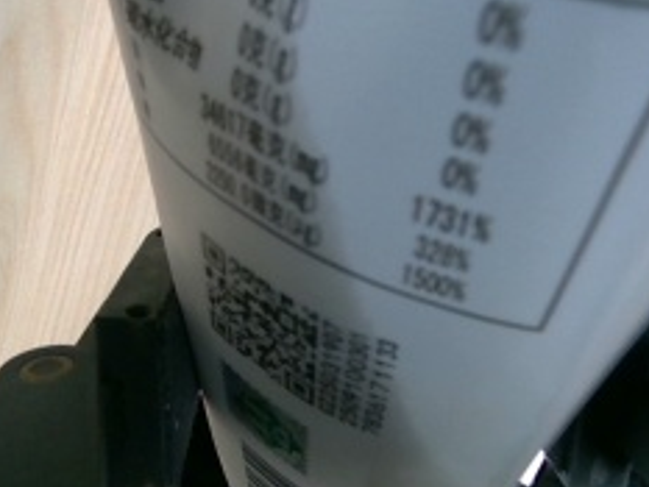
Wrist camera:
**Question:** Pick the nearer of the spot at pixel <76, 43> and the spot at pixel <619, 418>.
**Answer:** spot at pixel <619, 418>

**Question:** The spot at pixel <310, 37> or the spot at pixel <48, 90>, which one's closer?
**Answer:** spot at pixel <310, 37>

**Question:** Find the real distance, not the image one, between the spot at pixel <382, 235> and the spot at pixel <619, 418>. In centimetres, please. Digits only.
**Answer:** 4.8

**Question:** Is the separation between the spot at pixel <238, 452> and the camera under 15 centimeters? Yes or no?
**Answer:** Yes

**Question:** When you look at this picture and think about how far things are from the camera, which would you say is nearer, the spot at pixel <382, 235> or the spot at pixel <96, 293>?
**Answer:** spot at pixel <382, 235>

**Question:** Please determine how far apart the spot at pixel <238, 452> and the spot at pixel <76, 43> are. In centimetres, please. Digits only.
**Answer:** 18.0

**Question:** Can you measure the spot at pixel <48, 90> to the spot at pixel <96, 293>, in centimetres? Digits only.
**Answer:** 12.5

